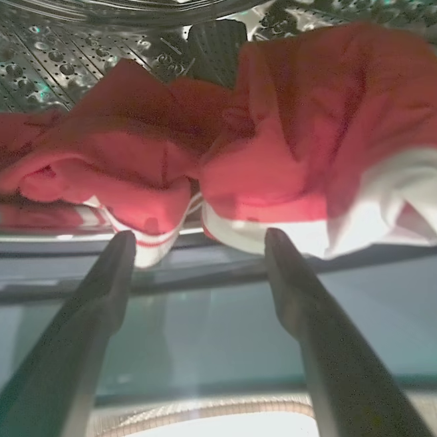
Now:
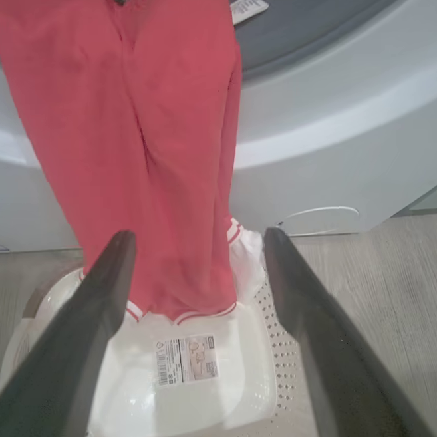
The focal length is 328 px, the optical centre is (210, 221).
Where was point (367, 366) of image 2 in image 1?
on the gripper
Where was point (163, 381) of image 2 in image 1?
out of view
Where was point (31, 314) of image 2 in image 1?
out of view
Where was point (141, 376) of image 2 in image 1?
out of view
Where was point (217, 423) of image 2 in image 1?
out of view
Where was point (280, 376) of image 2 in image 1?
out of view
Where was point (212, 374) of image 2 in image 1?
out of view
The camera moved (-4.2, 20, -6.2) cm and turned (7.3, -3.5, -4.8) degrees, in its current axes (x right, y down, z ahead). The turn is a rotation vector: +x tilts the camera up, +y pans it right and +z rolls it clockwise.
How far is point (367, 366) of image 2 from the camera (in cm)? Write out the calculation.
In image 1: it moves with the camera, so can't triangulate
Estimated depth ≈ 6.2 cm
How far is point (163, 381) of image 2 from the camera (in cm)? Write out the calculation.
In image 1: out of view, so can't triangulate
Estimated depth ≈ 44.5 cm
